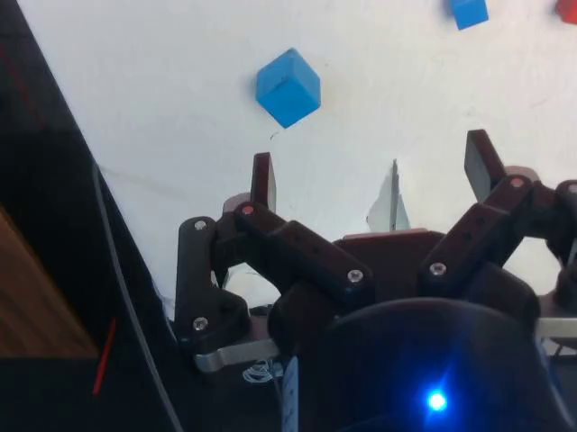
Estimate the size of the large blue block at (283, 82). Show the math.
Physical size: about 6.7 cm
Endpoints: (269, 62), (306, 115)
Size in the image = sqrt((306 - 269)^2 + (115 - 62)^2) = 65 px
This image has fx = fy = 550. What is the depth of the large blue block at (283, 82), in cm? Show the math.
Depth = focal length * physical size / size in the image = 550 * 6.7 / 65 = 56.7 cm
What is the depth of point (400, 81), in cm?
59.8
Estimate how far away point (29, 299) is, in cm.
154.5
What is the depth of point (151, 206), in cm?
75.8
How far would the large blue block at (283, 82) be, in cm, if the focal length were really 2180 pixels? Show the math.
Depth = focal length * physical size / size in the image = 2180 * 6.7 / 65 = 224.7 cm
